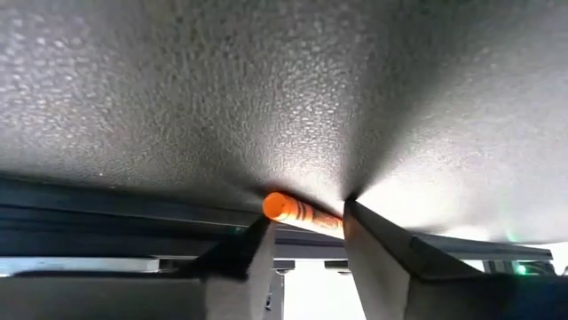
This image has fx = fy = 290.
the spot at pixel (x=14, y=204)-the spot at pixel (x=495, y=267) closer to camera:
The spot at pixel (x=14, y=204).
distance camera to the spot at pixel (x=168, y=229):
10.1 centimeters.
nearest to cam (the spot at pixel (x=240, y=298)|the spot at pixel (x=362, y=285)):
The spot at pixel (x=240, y=298).
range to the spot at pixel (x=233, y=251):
6.6 centimeters.
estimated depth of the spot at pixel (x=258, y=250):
6.8 centimeters.
